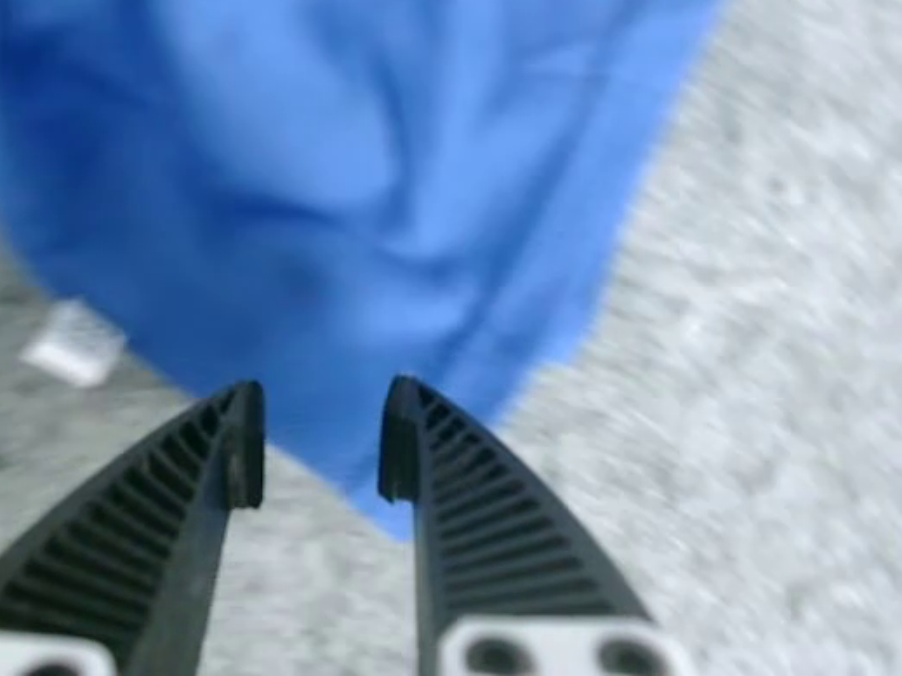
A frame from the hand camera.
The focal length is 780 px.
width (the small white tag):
2 cm
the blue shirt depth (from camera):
17 cm
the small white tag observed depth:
17 cm
